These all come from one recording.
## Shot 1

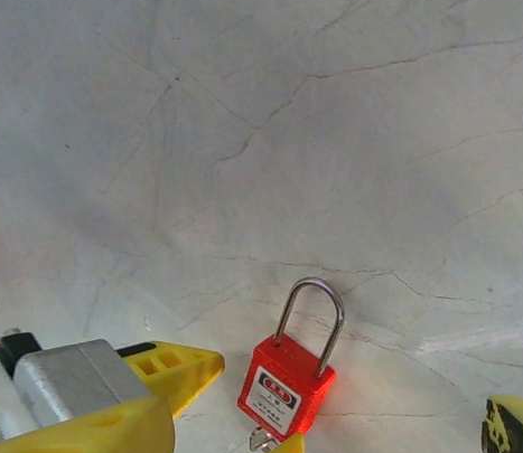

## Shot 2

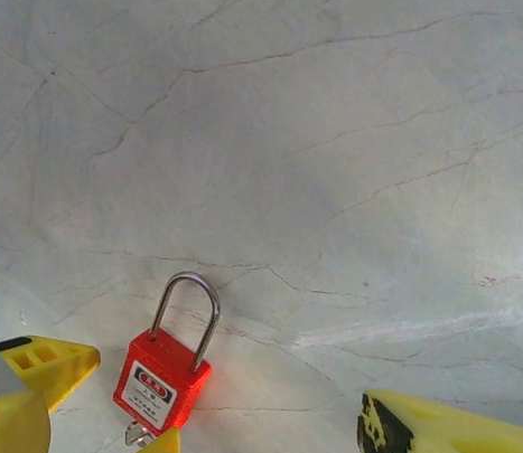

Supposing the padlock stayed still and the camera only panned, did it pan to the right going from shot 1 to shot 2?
yes

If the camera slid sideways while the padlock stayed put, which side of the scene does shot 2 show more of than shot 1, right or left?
right

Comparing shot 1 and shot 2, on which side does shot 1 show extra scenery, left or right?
left

